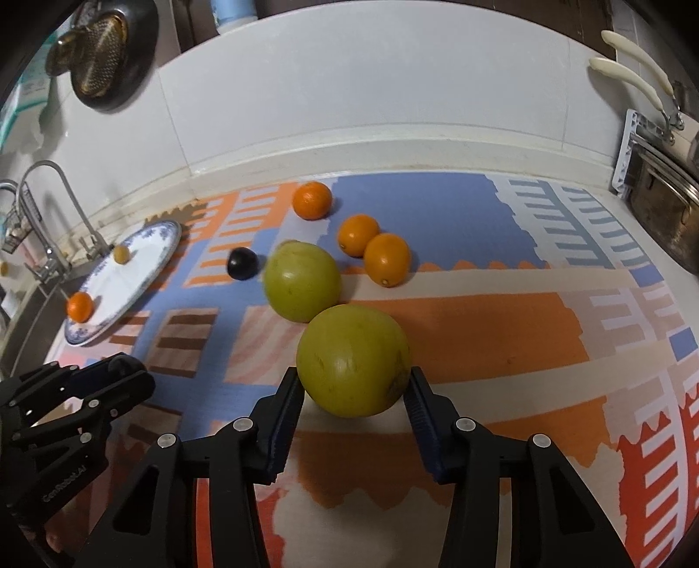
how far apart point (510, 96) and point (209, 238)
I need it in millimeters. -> Best guess: 423 mm.
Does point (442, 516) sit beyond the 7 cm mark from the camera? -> Yep.
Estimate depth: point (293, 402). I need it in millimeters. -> 93 mm.
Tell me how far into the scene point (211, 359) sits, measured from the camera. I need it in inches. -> 6.3 in, roughly.
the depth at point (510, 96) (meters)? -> The camera is 0.234 m from point (510, 96).
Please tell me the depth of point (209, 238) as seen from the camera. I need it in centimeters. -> Somewhere near 26.8 cm.
